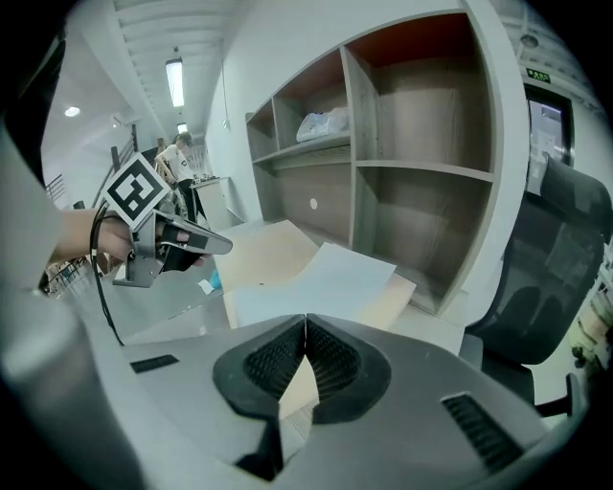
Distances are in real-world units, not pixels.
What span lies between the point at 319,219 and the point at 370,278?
1.392 ft

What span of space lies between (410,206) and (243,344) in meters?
0.430

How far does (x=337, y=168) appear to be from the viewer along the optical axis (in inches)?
18.16

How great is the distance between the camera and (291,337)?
8.6 centimetres

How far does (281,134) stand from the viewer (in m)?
0.437

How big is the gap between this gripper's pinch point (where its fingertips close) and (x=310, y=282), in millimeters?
248

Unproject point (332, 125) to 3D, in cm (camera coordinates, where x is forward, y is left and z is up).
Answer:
(28.7, -6.7, 28.7)

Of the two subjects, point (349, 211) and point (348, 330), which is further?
point (349, 211)

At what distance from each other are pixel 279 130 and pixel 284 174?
301 mm

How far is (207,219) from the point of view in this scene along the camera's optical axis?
161.6 centimetres

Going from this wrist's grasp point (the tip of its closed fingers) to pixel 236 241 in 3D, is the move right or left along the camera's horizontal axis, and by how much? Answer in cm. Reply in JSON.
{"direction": "left", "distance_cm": 24.2}

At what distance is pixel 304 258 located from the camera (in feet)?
1.486

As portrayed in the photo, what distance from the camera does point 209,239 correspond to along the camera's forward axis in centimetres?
19.0

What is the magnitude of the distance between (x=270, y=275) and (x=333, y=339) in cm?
34.4

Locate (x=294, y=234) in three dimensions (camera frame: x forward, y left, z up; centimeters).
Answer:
(54.8, 4.0, 3.7)

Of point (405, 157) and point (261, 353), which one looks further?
point (405, 157)

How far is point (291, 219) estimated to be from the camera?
0.836 metres

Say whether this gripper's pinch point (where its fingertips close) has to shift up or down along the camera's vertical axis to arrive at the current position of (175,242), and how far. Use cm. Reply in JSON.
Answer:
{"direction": "up", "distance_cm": 5.6}

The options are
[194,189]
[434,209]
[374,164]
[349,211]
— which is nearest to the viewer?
[374,164]

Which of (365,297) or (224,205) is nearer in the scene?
(365,297)

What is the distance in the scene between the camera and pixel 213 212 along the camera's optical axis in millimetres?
1630

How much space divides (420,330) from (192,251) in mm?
415

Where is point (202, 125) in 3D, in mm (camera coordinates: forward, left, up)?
(2524, 2549, 2966)

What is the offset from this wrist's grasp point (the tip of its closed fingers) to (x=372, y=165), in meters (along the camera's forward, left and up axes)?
(0.139, -0.138, 0.208)

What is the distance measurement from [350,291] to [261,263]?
272 millimetres

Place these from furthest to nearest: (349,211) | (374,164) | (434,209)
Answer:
1. (349,211)
2. (434,209)
3. (374,164)

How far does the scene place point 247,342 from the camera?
64mm
